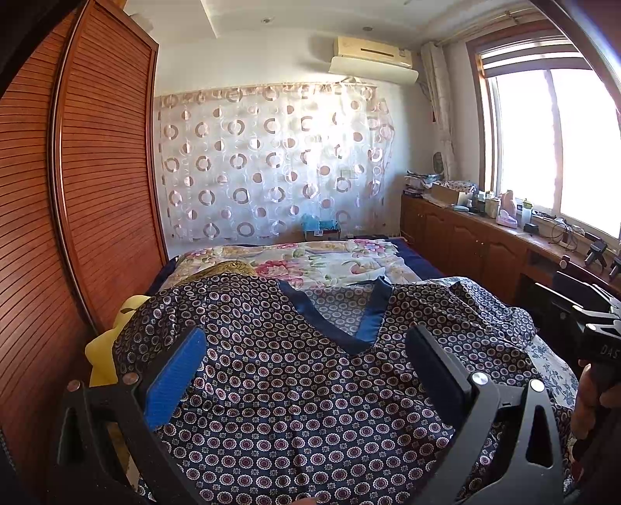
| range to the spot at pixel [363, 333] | 37.0 centimeters |
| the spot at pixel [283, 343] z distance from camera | 33.6 centimeters |
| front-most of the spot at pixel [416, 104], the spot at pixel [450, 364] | The spot at pixel [450, 364] |
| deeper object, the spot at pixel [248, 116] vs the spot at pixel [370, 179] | The spot at pixel [370, 179] |
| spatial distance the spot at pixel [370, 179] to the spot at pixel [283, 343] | 208.5 centimeters |
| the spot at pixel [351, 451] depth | 18.8 centimeters |
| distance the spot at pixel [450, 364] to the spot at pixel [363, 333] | 31.2 centimeters |
